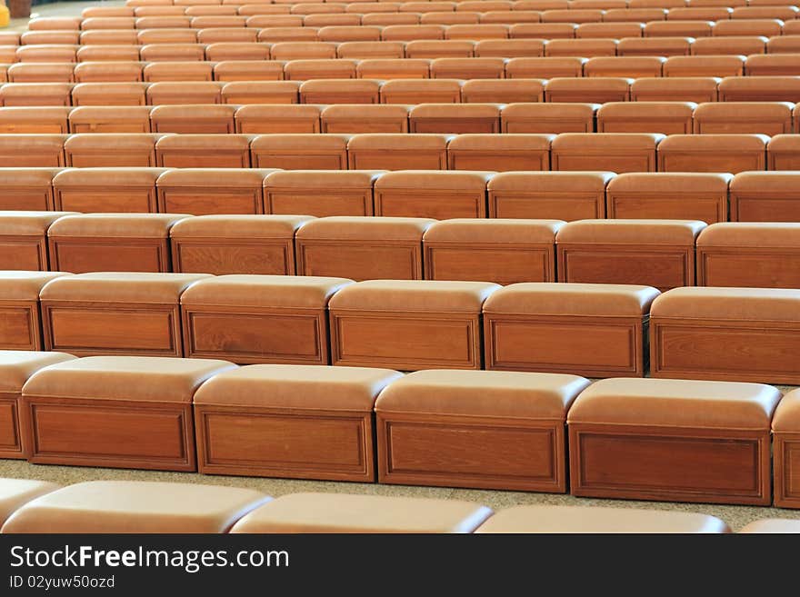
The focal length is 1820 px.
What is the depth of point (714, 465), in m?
4.61
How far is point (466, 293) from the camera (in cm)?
548.9
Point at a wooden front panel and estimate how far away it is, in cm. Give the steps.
Pixel: (669, 463)
Edges: (571, 458), (769, 471)
Apparent span = sqrt((769 - 571)^2 + (471 - 458)^2) = 198 px
Actual span: about 50.7 cm
Distance = focal length * actual span / apparent span = 1820 * 50.7 / 198 = 466.0 cm
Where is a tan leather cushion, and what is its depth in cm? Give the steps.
Pixel: (362, 515)
Edges: (235, 524), (491, 513)
Apparent span = sqrt((491 - 235)^2 + (524 - 513)^2) = 256 px
Actual span: about 57.5 cm
Distance = focal length * actual span / apparent span = 1820 * 57.5 / 256 = 408.8 cm
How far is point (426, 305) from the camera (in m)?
5.50
